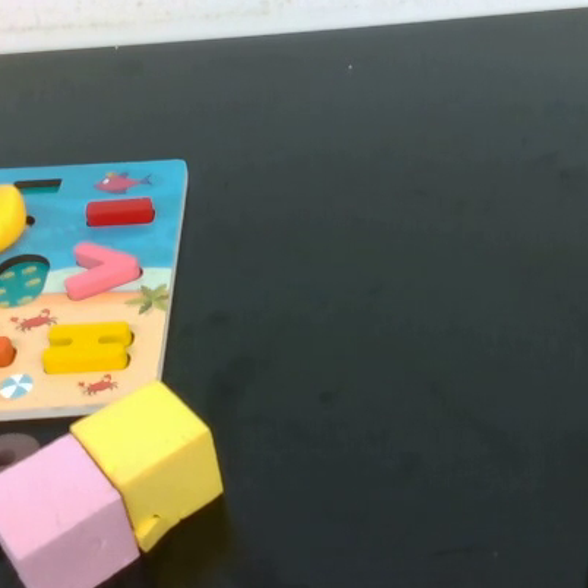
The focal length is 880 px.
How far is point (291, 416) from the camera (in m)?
0.347
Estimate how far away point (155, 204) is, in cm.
44.3
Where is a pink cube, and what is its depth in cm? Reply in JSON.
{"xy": [62, 522], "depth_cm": 27.2}
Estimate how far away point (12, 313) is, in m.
0.385
